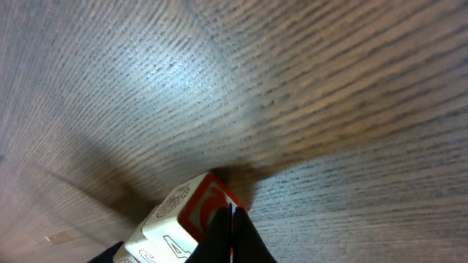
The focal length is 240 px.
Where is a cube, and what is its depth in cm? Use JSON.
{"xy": [176, 225], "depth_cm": 8.7}
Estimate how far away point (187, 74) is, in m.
0.088
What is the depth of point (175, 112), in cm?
10.0
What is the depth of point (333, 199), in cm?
9.1
